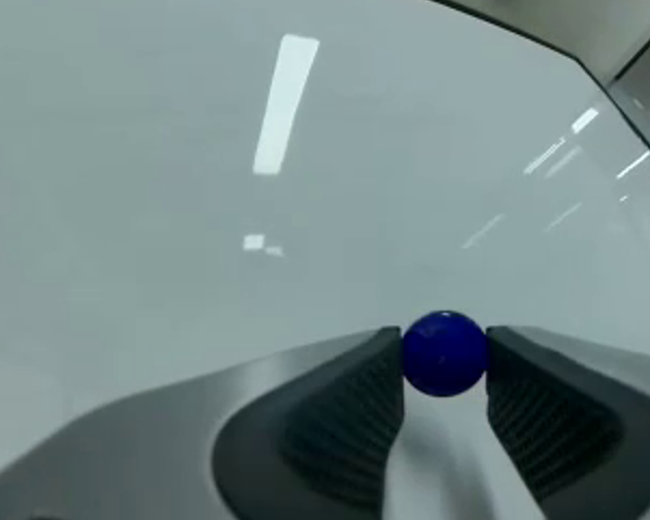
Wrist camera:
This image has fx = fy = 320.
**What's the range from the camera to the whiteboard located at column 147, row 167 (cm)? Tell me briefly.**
Along the camera's viewing axis, the whiteboard located at column 147, row 167 is 14.2 cm out.

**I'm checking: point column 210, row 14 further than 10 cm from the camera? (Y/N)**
Y

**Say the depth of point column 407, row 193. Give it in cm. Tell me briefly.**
Relative to the camera, point column 407, row 193 sits at a depth of 16.9 cm.

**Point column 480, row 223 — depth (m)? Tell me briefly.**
Looking through the camera, point column 480, row 223 is about 0.172 m away.

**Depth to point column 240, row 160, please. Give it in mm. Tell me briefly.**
In camera coordinates, point column 240, row 160 has a depth of 155 mm.

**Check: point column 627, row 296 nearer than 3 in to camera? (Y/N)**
N

